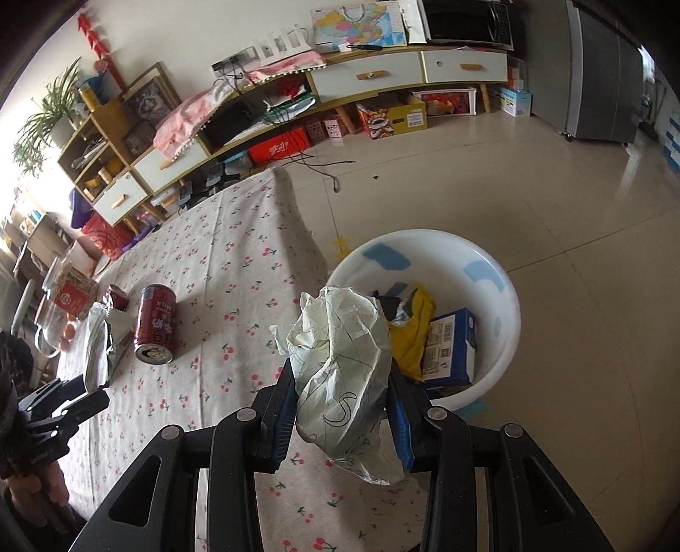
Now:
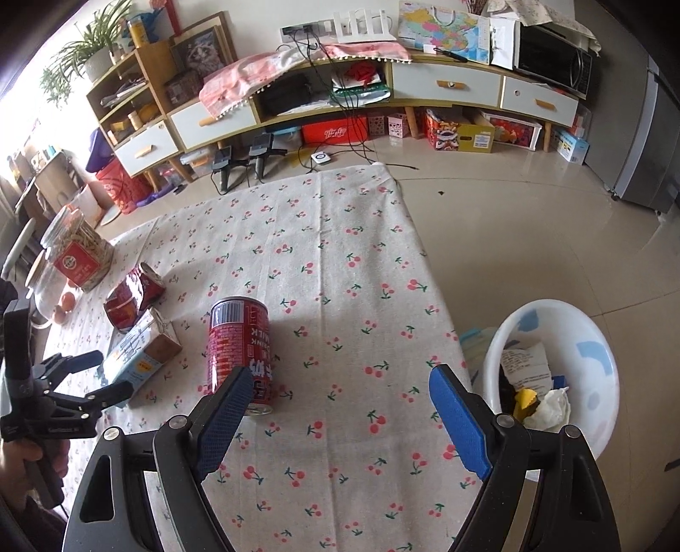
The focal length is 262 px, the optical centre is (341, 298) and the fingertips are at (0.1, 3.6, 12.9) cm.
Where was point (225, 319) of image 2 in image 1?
[143, 299]
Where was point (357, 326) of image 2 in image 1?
[224, 289]
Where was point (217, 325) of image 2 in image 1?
[141, 305]
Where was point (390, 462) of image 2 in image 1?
[234, 381]
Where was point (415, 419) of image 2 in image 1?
[254, 348]
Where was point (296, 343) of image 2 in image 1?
[190, 310]
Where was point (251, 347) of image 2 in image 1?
[155, 311]
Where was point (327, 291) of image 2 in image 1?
[210, 272]
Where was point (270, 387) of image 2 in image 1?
[166, 336]
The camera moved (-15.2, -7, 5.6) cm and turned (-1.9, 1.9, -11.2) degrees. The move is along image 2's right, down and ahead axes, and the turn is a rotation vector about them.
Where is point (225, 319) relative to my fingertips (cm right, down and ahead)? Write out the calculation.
In image 1: (143, 299)
Lens distortion: too large to triangulate
Estimated depth ≈ 18.3 cm
Right of the camera ≈ -8.7 cm
Down from the camera ≈ 1.5 cm
From the fingertips = (right, down, depth) − fingertips = (-8.7, 1.5, 18.3) − (0.1, 3.6, 12.9) = (-8.8, -2.1, 5.4) cm
Between the fingers? no
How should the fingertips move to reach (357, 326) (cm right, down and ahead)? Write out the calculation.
In image 1: (224, 289)
Lens distortion: too large to triangulate
Estimated depth ≈ 21.9 cm
Right of the camera = (x − centre x) × depth / focal length = (357 − 341) × 21.9 / 262 = 1.3 cm
Down from the camera = (y − centre y) × depth / focal length = (326 − 298) × 21.9 / 262 = 2.3 cm
From the fingertips = (right, down, depth) − fingertips = (1.3, 2.3, 21.9) − (0.1, 3.6, 12.9) = (1.2, -1.3, 9.0) cm
Between the fingers? no
